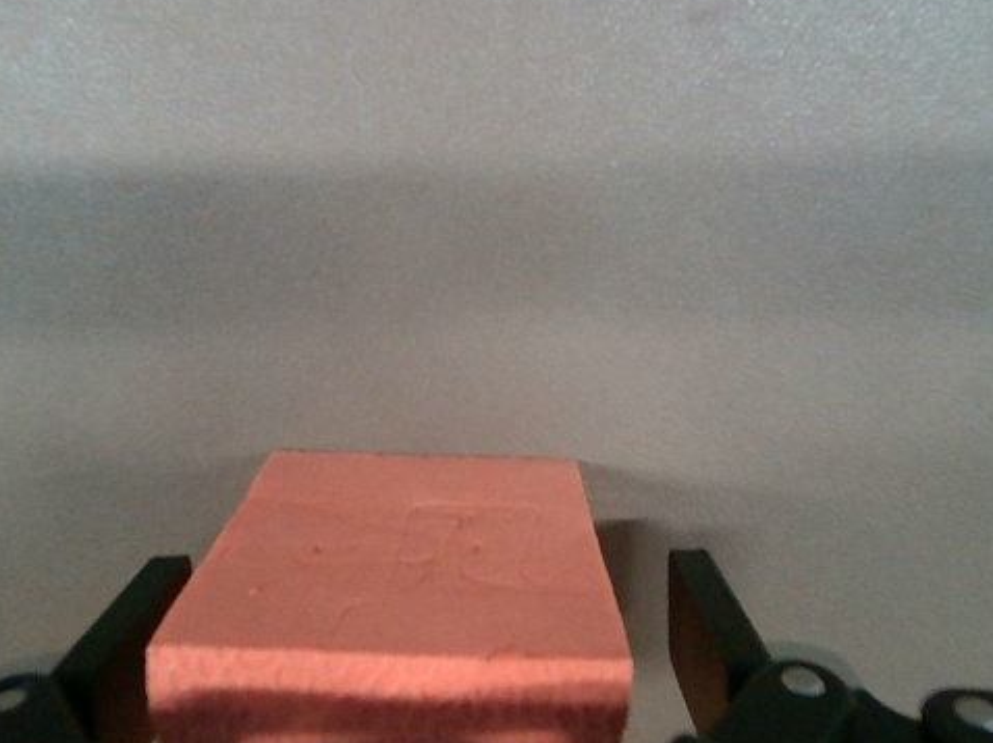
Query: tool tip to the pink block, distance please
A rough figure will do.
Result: About 6 centimetres straight-line.
